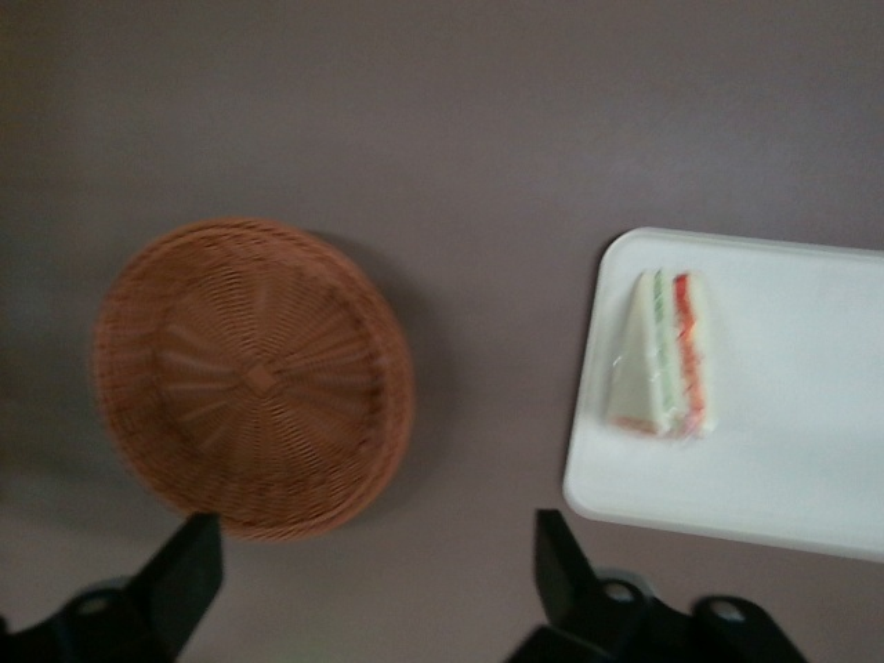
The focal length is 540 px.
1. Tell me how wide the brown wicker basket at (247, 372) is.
29.2 cm
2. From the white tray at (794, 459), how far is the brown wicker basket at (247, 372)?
50.2 cm
